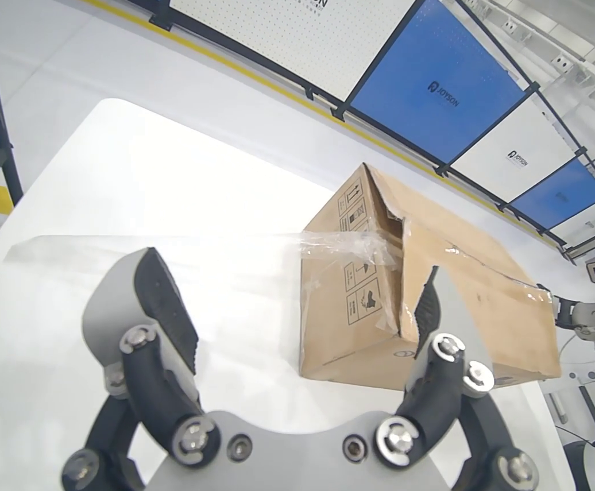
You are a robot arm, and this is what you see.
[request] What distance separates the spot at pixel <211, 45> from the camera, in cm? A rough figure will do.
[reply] Around 202 cm.
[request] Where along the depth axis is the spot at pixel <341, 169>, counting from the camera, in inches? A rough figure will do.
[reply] Around 79 in.
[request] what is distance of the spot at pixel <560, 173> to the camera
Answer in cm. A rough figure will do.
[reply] Around 331 cm.
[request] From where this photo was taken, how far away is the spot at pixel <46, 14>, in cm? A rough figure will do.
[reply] Around 128 cm.
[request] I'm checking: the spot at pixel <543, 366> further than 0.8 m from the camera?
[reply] No.
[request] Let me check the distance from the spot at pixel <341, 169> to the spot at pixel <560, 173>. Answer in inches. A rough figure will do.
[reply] Around 130 in.
